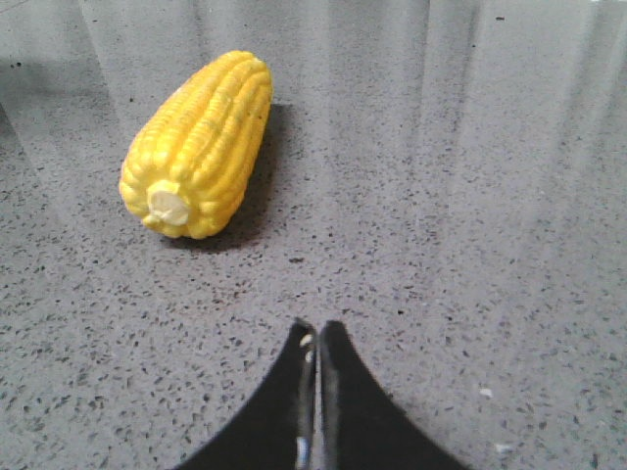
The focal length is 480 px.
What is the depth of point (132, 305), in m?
0.187
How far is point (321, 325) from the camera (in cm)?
17.7
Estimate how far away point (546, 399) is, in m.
0.152
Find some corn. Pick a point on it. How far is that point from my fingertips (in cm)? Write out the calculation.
Where the fingertips would meet: pixel (320, 354), depth ≈ 11.7 cm
Corn: pixel (188, 165), depth ≈ 18.7 cm
Ahead = object depth − fingertip depth = 18.7 − 11.7 = 7.0 cm
Right of the fingertips ≈ -5.1 cm
Down from the fingertips ≈ -5.5 cm
Distance = √(ahead² + right² + down²) = √(7.0² + (-5.1)² + (-5.5)²) = 10.3 cm
